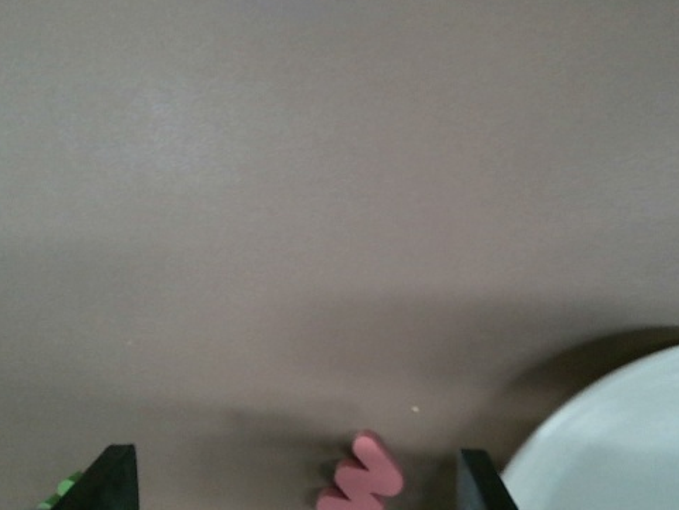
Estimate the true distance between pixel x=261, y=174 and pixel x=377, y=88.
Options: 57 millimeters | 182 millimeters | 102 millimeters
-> 57 millimeters
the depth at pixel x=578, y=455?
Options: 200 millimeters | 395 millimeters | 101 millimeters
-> 200 millimeters
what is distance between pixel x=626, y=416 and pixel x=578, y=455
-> 23 millimeters
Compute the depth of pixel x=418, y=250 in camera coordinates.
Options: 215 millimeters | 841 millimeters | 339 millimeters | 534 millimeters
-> 215 millimeters
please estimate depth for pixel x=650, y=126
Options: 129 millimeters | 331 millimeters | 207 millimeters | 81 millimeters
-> 207 millimeters
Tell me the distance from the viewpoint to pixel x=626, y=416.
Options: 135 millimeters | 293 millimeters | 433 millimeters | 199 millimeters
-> 199 millimeters
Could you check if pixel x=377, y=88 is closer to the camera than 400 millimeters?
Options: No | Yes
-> Yes
